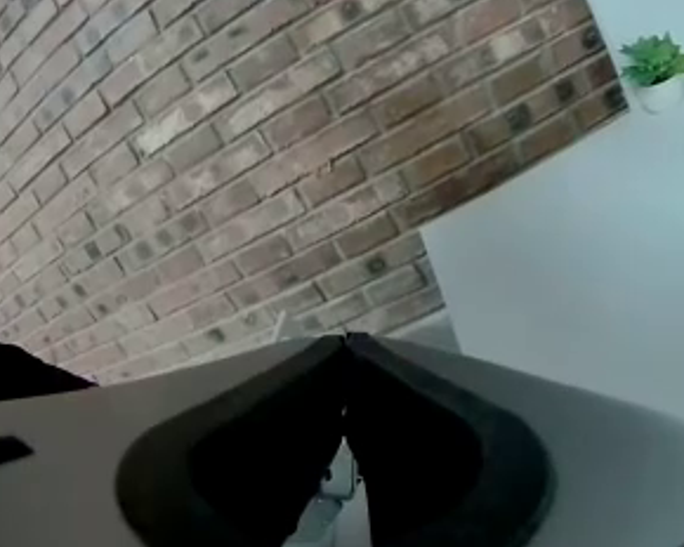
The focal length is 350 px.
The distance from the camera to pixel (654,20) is 31 cm.
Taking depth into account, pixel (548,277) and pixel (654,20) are 41 cm apart.
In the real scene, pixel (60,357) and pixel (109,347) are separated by 22 cm, point to point.
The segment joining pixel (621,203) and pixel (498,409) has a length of 34 cm.
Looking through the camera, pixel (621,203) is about 29 cm away.
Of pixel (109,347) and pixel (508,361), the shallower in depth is pixel (508,361).
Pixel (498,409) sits 7 cm from the camera.
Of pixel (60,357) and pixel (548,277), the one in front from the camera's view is pixel (548,277).
